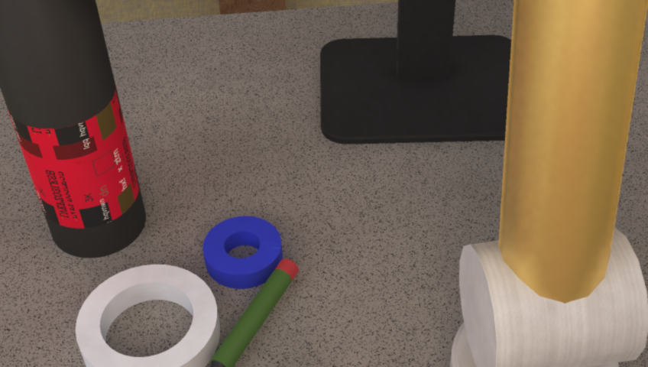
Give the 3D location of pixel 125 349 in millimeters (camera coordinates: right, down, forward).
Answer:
(-163, 137, 764)

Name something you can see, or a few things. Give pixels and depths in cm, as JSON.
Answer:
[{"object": "monitor", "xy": [416, 82], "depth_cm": 98.6}]

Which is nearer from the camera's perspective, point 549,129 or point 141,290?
point 549,129

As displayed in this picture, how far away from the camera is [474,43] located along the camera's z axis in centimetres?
103.4

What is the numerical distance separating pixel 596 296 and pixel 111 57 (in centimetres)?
64.4

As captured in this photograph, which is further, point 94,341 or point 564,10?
point 94,341

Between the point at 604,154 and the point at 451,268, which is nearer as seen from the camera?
the point at 604,154

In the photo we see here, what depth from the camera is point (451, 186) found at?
888 mm

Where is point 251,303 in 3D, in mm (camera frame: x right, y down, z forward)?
(-61, 101, 775)

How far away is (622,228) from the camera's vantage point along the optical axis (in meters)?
0.845

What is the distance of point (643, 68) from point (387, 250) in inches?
15.25

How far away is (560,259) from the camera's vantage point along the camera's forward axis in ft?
1.935

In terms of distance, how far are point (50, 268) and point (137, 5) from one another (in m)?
1.610

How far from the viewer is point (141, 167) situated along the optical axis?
3.015 ft

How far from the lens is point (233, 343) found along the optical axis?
74.4 centimetres

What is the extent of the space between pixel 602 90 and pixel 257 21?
2.072 feet

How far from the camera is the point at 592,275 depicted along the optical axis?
60.2cm

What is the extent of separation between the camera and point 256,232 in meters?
0.828
